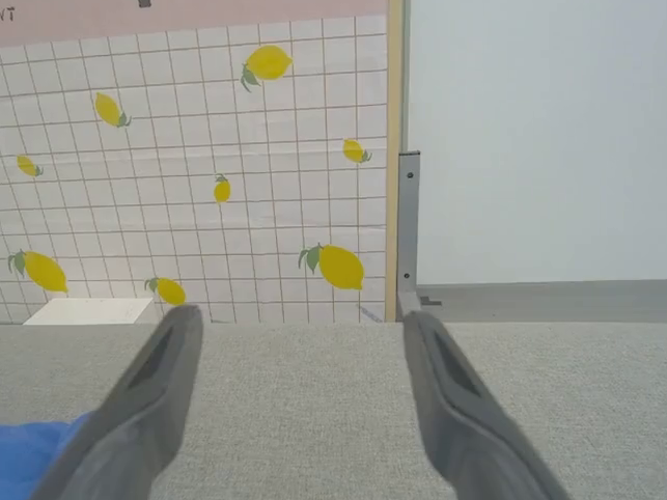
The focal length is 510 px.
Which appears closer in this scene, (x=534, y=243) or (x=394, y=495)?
(x=394, y=495)

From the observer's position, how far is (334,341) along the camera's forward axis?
1.349 feet

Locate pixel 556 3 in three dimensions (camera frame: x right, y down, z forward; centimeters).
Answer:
(36.9, -41.0, 90.2)

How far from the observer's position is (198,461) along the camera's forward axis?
0.281 meters

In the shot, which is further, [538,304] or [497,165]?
[538,304]

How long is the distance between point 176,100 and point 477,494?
86.7cm

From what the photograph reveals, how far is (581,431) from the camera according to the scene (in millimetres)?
307

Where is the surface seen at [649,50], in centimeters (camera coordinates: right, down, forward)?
(53.3, -33.8, 92.4)

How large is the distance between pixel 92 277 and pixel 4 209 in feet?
0.686

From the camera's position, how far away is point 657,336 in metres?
0.420

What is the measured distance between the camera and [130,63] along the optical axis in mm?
824

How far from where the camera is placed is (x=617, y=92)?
0.952 metres

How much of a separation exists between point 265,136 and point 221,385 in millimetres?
583

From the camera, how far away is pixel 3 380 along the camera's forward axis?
36.2cm

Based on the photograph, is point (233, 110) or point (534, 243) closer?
point (233, 110)

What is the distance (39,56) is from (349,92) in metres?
0.518

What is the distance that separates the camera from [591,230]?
104.9 centimetres

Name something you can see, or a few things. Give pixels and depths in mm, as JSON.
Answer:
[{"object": "wall", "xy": [87, 194], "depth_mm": 909}]
